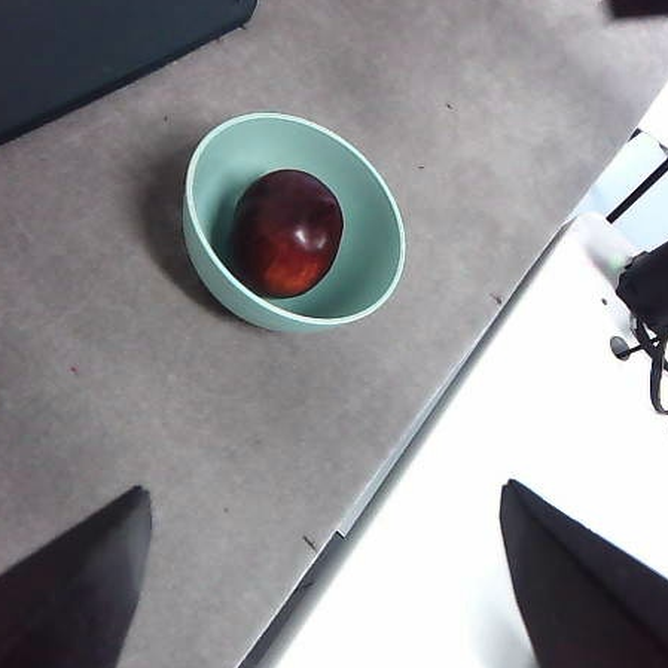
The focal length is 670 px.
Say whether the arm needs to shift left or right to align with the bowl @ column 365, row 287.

Right

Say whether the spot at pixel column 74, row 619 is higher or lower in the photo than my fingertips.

Lower

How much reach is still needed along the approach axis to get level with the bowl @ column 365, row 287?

~25.2 cm

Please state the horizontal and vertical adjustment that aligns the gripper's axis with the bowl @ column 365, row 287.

1.9 cm right and 3.2 cm down

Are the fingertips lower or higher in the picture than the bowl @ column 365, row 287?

Lower

